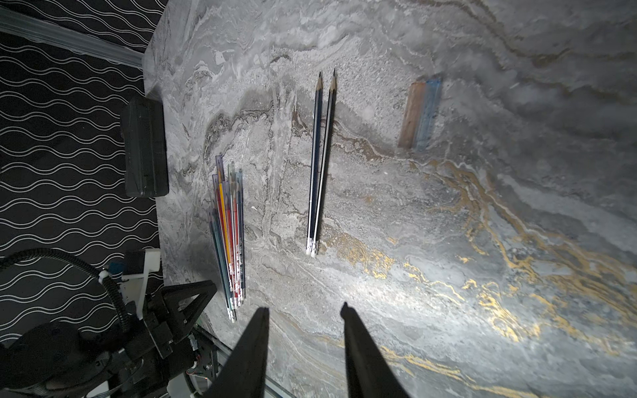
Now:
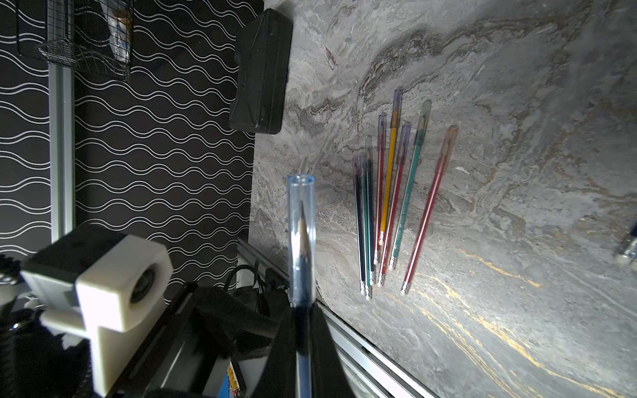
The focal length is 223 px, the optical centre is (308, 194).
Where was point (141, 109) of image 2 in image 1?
[22, 201]
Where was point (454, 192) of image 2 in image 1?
[254, 224]
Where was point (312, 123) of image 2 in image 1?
[185, 183]
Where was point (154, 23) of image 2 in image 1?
[28, 120]
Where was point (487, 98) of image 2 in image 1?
[253, 159]
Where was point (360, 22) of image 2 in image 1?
[195, 105]
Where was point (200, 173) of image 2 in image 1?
[102, 245]
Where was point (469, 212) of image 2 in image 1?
[262, 237]
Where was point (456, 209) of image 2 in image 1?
[257, 236]
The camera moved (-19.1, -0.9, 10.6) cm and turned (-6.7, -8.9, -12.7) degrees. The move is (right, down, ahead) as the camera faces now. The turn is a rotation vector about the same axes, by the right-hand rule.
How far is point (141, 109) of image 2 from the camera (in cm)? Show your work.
In image 1: (22, 201)
Lens distortion: small
With the camera's turn undone = (22, 201) rotated by (6.7, 8.9, 12.7) degrees = (102, 125)
Disparity in x = 102 - 141 = -39 px
Pixels from centre = 102 - 308 = -206 px
Depth = (focal length × move right - pixels from centre × move ahead) / disparity = (223 × (-19.1) - (-206) × 10.6) / (-39) = (-4259.3 - (-2183.6)) / (-39) = -2075.7 / (-39) = 53.2 cm
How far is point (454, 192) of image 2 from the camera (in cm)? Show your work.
In image 1: (254, 224)
Lens distortion: small
With the camera's turn undone = (254, 224) rotated by (6.7, 8.9, 12.7) degrees = (287, 189)
Disparity in x = 287 - 454 = -167 px
Pixels from centre = 287 - 308 = -21 px
Depth = (focal length × move right - pixels from centre × move ahead) / disparity = (223 × (-19.1) - (-21) × 10.6) / (-167) = (-4259.3 - (-222.6)) / (-167) = -4036.7 / (-167) = 24.2 cm
